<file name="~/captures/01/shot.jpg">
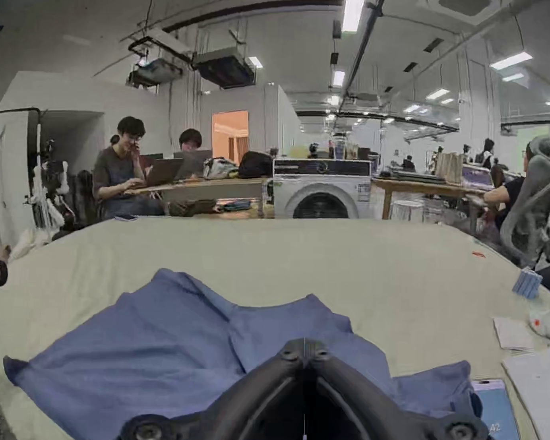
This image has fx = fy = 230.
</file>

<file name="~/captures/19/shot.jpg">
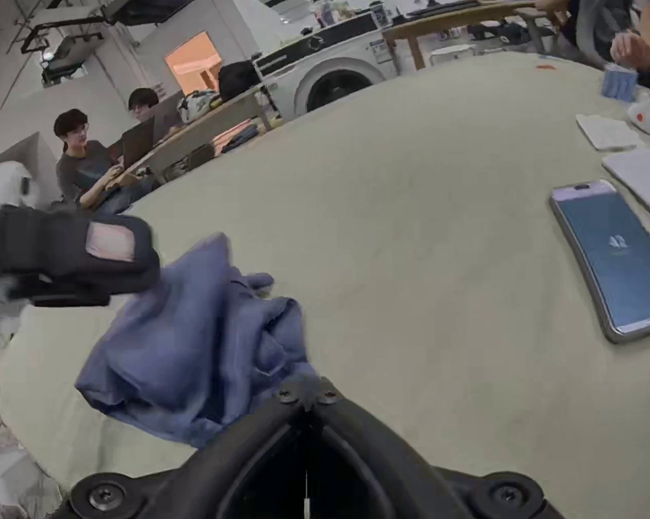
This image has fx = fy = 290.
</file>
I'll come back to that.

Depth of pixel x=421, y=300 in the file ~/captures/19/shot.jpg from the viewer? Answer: It's roughly 0.20 meters from the lens.
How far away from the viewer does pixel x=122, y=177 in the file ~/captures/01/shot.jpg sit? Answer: Around 1.54 meters.
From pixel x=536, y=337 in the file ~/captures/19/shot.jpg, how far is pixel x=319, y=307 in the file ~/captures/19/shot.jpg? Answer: 0.16 meters
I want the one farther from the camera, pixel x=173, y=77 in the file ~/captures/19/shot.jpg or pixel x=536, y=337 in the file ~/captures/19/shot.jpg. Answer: I think pixel x=173, y=77 in the file ~/captures/19/shot.jpg.
